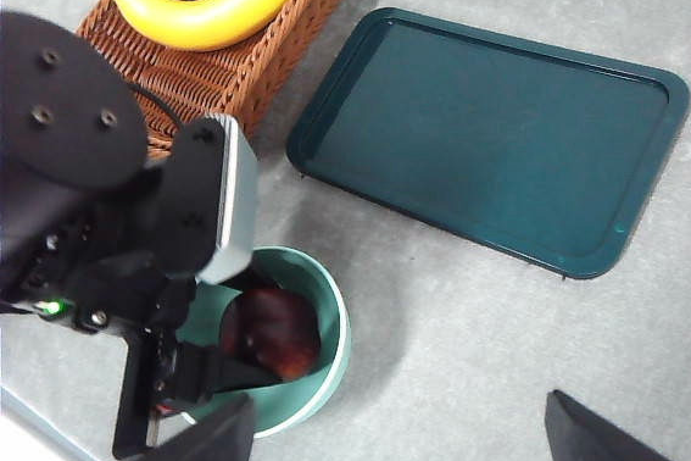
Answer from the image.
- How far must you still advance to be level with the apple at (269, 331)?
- About 18.6 cm, forward only.
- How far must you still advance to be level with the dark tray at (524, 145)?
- About 29.6 cm, forward only.
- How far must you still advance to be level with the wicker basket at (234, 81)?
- About 32.0 cm, forward only.
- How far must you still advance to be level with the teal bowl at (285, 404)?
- About 19.3 cm, forward only.
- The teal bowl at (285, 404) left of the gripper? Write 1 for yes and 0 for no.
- 1
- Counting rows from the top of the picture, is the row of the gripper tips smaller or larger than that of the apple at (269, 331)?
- The row number is larger for the gripper tips.
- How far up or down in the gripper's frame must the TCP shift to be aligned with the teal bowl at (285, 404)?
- In the gripper's frame, the vertical correction needed to align with the teal bowl at (285, 404) is 13.0 cm down.
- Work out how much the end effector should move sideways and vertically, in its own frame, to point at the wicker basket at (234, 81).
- You'd move 11.9 cm to the left and 6.0 cm up.
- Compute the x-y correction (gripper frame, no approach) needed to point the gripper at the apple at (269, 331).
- Aligning the claw with the apple at (269, 331) in the tool frame takes 7.7 cm to the left and 7.4 cm down.
